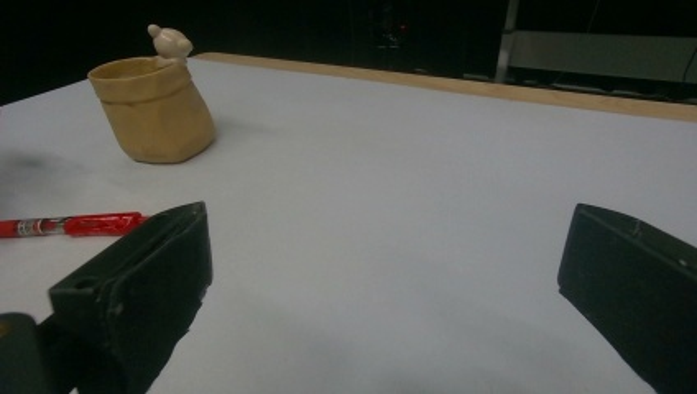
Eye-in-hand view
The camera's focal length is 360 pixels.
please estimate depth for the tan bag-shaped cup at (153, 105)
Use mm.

about 289 mm

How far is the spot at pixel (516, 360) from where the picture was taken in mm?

about 155 mm

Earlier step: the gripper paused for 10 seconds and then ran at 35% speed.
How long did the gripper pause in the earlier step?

10 seconds

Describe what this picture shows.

Two dark gripper fingers are open over a white tabletop, with a tan bag-shaped cup and a red pen on the left side.

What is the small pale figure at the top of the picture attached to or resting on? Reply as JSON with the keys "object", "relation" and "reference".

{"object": "small pale figure", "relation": "on the rim of", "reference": "tan cup"}

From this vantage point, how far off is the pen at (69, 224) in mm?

about 242 mm

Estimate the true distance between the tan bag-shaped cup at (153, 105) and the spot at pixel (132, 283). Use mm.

about 273 mm

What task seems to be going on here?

The gripper may be about to put the red pen in the tan cup, though this can't be confirmed from one picture.

